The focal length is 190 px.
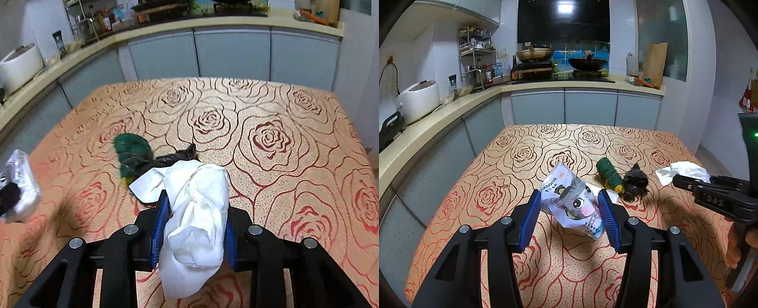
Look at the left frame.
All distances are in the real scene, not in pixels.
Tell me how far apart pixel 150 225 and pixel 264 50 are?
0.897 meters

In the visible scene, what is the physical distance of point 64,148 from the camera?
30.7 centimetres

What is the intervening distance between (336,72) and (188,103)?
2.907 feet

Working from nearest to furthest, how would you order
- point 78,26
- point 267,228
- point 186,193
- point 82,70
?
point 186,193 → point 267,228 → point 82,70 → point 78,26

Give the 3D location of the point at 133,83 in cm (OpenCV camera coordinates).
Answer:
(-15.3, -18.9, 45.8)

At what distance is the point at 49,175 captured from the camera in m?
0.261

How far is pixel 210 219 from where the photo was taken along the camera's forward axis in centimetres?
7.9

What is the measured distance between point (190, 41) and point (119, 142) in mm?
769

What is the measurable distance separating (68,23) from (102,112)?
1059 millimetres

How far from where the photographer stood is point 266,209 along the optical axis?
171 millimetres

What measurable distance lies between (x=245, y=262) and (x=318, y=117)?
29.0cm

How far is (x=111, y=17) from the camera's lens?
96.0 centimetres

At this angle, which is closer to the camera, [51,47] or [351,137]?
[351,137]

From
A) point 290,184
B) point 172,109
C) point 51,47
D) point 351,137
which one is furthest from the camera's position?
point 51,47

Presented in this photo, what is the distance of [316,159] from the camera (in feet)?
0.649

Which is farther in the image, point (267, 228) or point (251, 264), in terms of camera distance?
point (267, 228)

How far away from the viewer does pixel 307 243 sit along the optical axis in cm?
6.2

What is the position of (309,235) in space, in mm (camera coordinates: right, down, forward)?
(115, 80, 139)

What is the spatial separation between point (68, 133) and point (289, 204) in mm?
420

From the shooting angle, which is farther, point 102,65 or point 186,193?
point 102,65

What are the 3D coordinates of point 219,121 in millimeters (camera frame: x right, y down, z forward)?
(46, -49, 279)

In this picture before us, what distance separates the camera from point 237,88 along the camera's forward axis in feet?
1.138

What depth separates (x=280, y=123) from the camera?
10.08 inches
